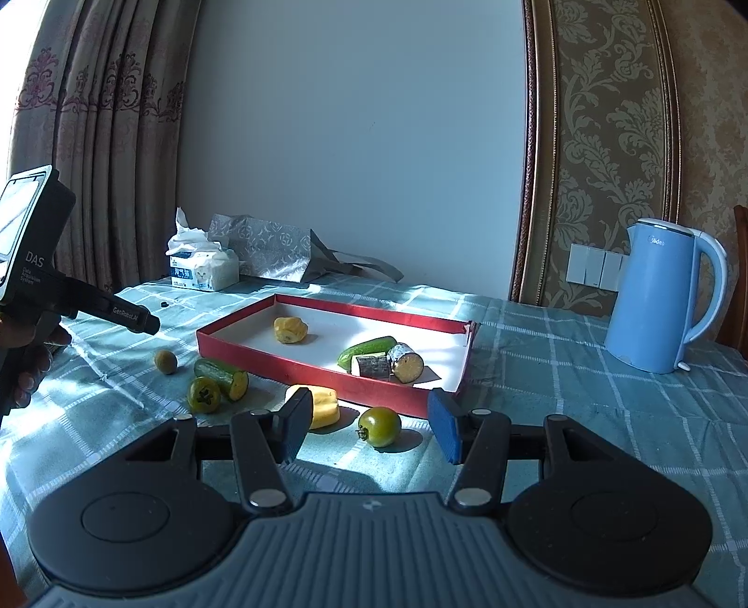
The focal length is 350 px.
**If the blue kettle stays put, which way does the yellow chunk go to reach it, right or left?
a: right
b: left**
a

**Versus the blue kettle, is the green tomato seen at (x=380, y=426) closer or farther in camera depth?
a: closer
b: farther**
a

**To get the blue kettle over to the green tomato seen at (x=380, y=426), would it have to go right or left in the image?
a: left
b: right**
a

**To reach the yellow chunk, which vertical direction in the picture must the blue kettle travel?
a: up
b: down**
b

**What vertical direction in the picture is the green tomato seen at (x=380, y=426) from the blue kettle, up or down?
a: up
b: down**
b

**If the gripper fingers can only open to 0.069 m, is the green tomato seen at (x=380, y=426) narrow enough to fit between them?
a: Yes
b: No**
a

